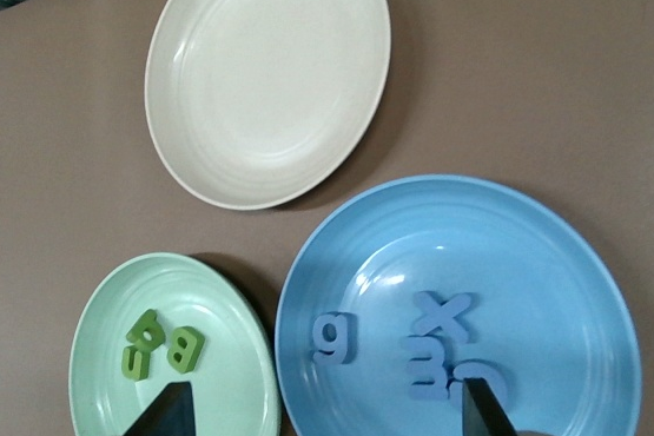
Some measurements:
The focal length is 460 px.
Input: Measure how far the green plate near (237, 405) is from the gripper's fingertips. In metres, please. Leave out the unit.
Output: 0.197
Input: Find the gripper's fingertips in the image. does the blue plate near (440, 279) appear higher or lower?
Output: higher
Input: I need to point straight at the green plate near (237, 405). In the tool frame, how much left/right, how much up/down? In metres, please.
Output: left 0.076 and down 0.093
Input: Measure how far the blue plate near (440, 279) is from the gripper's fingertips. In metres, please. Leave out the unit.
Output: 0.118
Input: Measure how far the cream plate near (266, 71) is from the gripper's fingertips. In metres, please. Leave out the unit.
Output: 0.248
